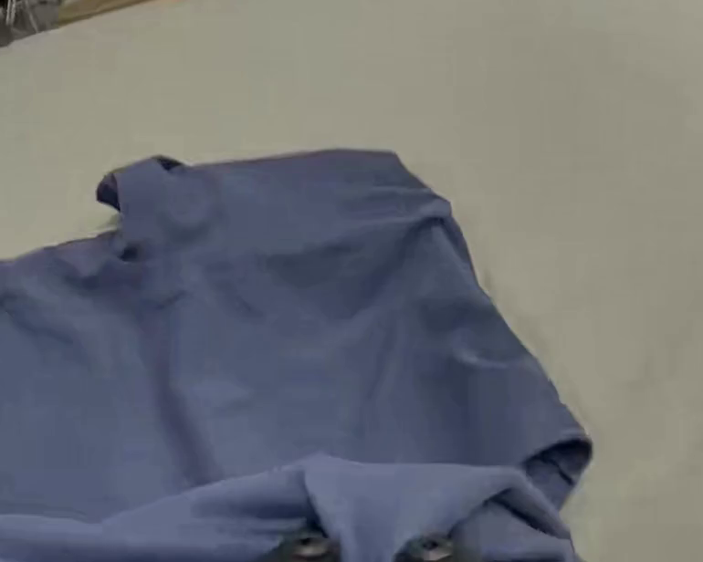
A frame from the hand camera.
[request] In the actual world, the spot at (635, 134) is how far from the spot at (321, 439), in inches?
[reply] 11.9 in
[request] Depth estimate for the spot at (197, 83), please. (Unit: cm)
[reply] 47.2 cm
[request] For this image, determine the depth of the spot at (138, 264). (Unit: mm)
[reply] 273 mm
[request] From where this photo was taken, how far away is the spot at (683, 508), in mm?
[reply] 166 mm
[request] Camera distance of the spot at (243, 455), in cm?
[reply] 20.7 cm
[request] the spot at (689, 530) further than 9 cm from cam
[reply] yes
